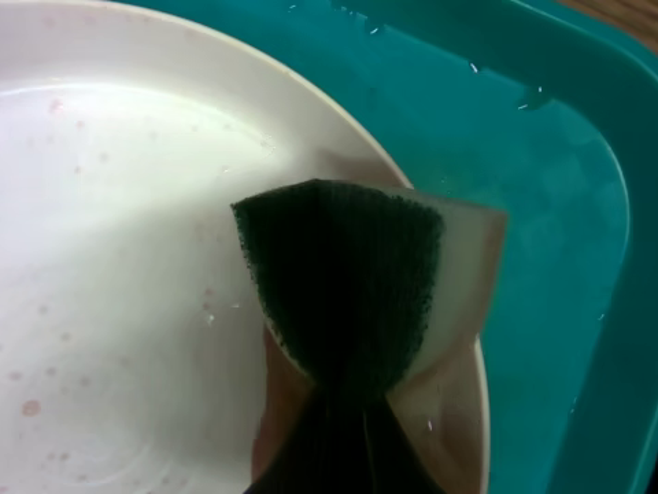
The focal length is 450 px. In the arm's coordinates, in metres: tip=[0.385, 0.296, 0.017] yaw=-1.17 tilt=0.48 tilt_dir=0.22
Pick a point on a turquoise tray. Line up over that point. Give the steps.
Turquoise tray: pixel (532, 117)
Going straight down, the gripper lands at: (336, 384)
Gap right in the image ≈ 0.054 m
Gap up in the image ≈ 0.072 m
Image right, in the arm's axes = (cos(yaw), sin(yaw)) = (cos(-1.17), sin(-1.17)) = (0.390, -0.921)
Image up, in the arm's axes = (-sin(yaw), cos(yaw)) = (0.921, 0.390)
Move = gap right × image right + gap up × image up = 0.054 × (0.390, -0.921) + 0.072 × (0.921, 0.390) = (0.087, -0.022) m
Target = tip + move = (0.385, 0.296) + (0.087, -0.022) = (0.472, 0.274) m
Length of the move = √(0.087² + (-0.022)²) = 0.090 m
Lined up already (within 0.02 m)? 0.090 ≥ 0.02, so no
